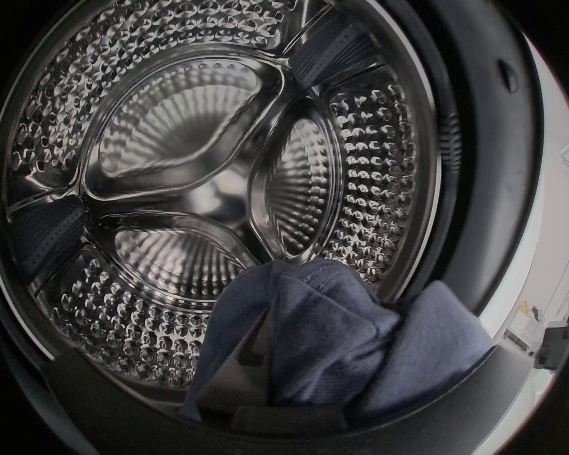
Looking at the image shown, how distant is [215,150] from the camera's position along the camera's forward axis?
0.640ft

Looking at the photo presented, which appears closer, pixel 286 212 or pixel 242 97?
pixel 242 97

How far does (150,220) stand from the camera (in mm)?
199

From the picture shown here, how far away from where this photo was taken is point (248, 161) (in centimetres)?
21.9

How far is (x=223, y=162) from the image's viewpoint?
0.201 m

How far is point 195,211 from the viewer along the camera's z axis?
217 mm

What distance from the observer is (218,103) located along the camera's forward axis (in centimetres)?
18.5

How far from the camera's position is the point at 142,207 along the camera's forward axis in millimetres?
187

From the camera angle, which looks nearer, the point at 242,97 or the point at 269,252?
the point at 242,97

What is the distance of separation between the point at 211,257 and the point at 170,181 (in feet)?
0.464

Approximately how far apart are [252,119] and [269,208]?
5.99 inches

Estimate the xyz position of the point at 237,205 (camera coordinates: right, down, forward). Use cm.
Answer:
(-7.4, -3.4, 23.5)

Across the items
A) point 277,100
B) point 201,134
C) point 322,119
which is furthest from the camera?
point 322,119

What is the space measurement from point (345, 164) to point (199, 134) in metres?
0.266

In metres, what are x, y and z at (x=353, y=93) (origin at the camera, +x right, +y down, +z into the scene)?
(0.115, -0.225, 0.192)

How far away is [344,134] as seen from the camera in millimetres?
261

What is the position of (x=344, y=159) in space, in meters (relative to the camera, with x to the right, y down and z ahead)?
(0.122, -0.138, 0.284)

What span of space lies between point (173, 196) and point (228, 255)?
0.138 meters

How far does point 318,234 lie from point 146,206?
33.3 cm

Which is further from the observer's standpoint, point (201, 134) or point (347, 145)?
point (347, 145)

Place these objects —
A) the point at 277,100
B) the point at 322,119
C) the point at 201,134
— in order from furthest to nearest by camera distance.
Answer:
the point at 322,119 > the point at 277,100 > the point at 201,134

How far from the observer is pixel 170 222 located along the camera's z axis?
0.212 meters

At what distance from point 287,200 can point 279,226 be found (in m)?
0.054
